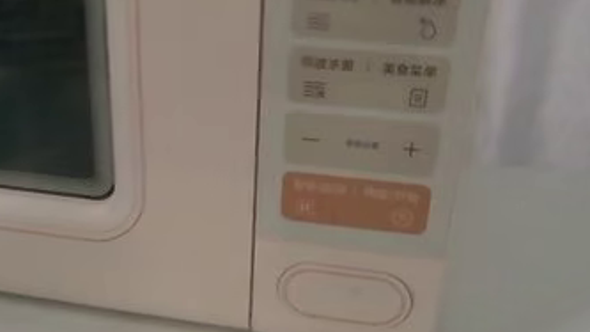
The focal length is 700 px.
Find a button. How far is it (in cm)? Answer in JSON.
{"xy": [367, 297], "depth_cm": 30.1}
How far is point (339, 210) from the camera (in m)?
0.287
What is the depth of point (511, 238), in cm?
41.5
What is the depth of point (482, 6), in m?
0.242
